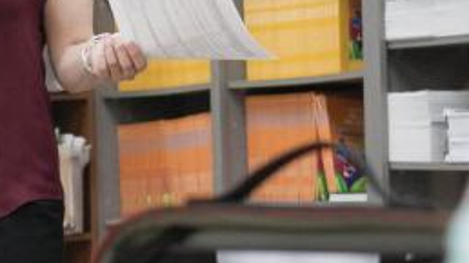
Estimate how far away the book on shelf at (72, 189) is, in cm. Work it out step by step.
Opposite edges: (73, 133), (80, 233)
Real size ≈ 30.8 cm
Size in pixels = √((80 − 73)² + (233 − 133)²) = 100 px
Focal length ≈ 1790 px
Distance from the camera = focal length × real size / size in pixels = 1790 × 30.8 / 100 = 551.3 cm
